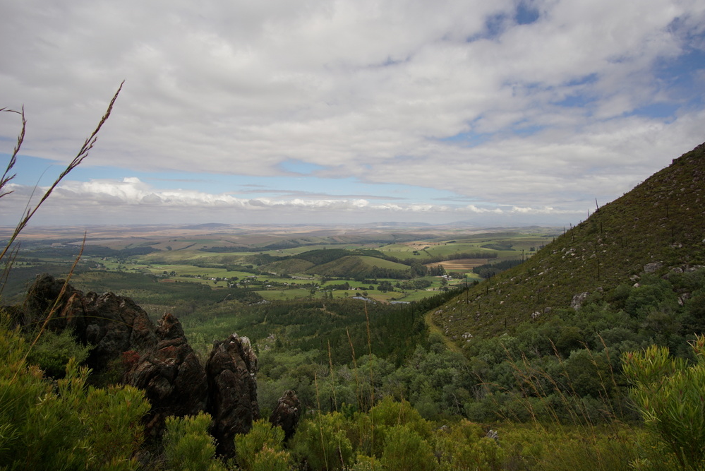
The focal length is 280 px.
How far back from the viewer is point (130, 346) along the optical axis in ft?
39.3

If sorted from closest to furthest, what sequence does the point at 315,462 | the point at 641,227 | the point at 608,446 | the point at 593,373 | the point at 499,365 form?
the point at 608,446 < the point at 315,462 < the point at 593,373 < the point at 499,365 < the point at 641,227

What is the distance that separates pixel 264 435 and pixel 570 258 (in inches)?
1917

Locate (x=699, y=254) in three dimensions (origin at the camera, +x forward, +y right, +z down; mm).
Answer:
(28082, 34872, 1989)

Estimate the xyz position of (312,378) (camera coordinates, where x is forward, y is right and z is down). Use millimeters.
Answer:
(37672, -5288, 19320)

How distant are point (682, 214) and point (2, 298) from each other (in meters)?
52.2

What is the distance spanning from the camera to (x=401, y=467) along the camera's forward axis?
4393 mm

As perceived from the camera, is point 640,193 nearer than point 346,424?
No

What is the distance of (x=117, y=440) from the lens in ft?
9.75

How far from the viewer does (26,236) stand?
2220mm

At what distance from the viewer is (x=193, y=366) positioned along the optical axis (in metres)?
9.72

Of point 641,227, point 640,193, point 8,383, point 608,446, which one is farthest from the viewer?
point 640,193

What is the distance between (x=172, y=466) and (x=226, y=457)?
5.16m

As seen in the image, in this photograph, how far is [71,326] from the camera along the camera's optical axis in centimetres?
1094

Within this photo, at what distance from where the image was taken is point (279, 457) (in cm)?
388

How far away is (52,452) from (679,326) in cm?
3322

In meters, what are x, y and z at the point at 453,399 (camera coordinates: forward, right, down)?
(26.01, 9.40, 15.29)

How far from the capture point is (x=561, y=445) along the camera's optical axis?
6.24m

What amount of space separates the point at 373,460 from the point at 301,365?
4646 centimetres

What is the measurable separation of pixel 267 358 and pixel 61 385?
62286 mm

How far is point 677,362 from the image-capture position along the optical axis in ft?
8.78

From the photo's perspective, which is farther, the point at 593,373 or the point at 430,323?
the point at 430,323

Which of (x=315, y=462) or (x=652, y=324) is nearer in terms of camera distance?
(x=315, y=462)
